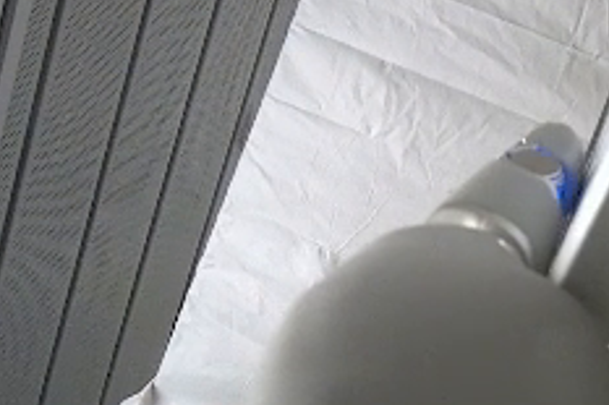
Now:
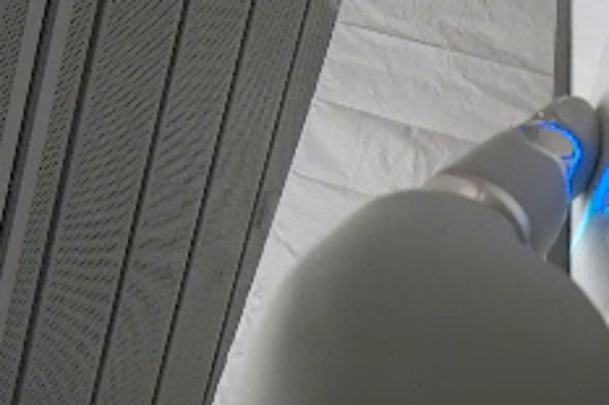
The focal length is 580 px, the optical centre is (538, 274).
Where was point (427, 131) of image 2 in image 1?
[400, 69]
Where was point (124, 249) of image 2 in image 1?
[102, 154]
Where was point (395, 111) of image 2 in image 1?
[371, 44]
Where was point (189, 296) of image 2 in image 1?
[167, 207]
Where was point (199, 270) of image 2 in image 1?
[179, 182]
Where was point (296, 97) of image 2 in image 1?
[284, 18]
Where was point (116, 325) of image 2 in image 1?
[93, 228]
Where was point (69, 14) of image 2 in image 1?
out of view
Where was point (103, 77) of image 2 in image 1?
out of view
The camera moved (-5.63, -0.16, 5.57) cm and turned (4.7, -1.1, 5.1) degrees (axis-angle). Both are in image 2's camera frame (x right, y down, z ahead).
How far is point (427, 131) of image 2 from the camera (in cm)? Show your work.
Match in image 1: (400, 69)
Lens distortion: small, but non-square pixels can throw off triangulation
Depth by eye ~ 94.9 cm
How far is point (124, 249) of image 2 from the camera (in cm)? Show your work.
Match in image 1: (102, 154)
Lens distortion: small, but non-square pixels can throw off triangulation
Depth by eye ~ 155.3 cm
